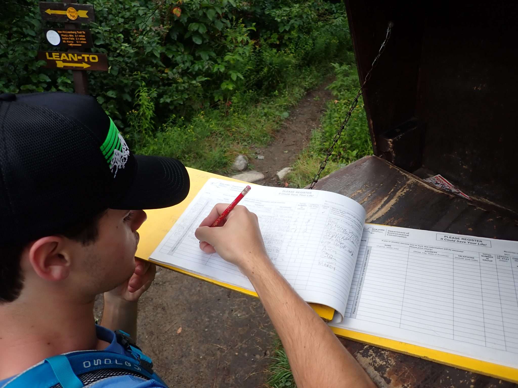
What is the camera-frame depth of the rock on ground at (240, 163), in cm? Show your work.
Opposite edges: (232, 162), (248, 162)
Actual size across the line of sight ≈ 15.0 cm
Size in the image = 248 − 232 = 16 px
Focal length ≈ 380 px
Depth = focal length × actual size ÷ size in the image = 380 × 15.0 ÷ 16 = 356.2 cm
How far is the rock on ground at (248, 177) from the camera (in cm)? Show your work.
Opposite edges: (232, 176), (264, 176)
Actual size across the line of sight ≈ 29.7 cm
Size in the image = 264 − 232 = 32 px
Depth = focal length × actual size ÷ size in the image = 380 × 29.7 ÷ 32 = 352.7 cm
